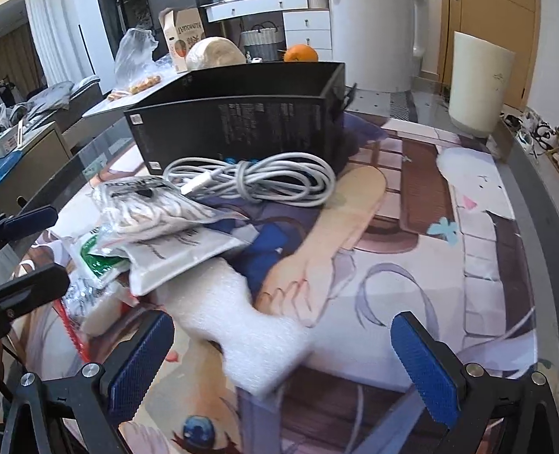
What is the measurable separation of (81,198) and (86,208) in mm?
31

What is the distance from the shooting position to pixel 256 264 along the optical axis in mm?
155

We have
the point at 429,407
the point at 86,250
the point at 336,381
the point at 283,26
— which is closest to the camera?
the point at 429,407

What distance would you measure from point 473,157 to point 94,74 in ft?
12.24

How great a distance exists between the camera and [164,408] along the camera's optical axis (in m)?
0.10

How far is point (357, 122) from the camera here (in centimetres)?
27.4

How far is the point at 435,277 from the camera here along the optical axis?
13.4 centimetres

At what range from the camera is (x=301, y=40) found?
1.60 m

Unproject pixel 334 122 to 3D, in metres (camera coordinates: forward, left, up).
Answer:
(0.183, -0.040, 0.078)

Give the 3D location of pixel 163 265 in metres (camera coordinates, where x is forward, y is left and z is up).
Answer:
(0.114, 0.054, -0.017)

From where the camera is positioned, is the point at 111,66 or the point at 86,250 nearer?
the point at 86,250

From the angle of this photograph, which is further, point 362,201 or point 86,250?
point 362,201

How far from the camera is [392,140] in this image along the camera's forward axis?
9.55 inches

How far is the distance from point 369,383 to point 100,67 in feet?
11.99

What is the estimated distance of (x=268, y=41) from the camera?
5.579 feet

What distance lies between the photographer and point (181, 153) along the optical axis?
0.679ft

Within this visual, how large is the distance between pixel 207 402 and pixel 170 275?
6.3 cm

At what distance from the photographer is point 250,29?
186.4 centimetres

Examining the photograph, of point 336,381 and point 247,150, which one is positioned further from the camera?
point 247,150

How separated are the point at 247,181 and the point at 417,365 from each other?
142 mm

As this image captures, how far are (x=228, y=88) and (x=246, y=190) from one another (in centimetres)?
16.6

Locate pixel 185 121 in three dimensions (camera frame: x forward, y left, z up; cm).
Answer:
(18.1, 7.1, 8.0)

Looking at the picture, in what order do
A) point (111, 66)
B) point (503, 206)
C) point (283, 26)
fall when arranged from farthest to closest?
1. point (111, 66)
2. point (283, 26)
3. point (503, 206)
